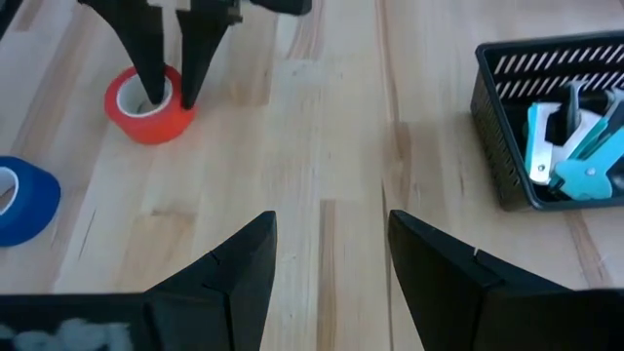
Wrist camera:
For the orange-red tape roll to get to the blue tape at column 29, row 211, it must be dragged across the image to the left.
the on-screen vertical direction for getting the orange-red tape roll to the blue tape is down
